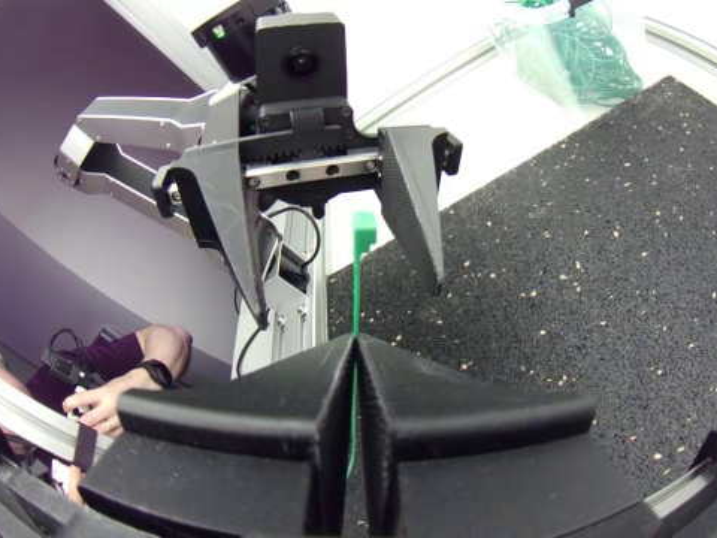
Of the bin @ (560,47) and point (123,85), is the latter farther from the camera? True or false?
true
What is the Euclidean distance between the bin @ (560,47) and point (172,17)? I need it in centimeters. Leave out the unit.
65.2
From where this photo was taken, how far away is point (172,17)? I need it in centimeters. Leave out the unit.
44.2
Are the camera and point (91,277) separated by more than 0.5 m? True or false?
true
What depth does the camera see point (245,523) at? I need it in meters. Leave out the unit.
0.029
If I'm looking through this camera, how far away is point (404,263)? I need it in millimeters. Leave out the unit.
407
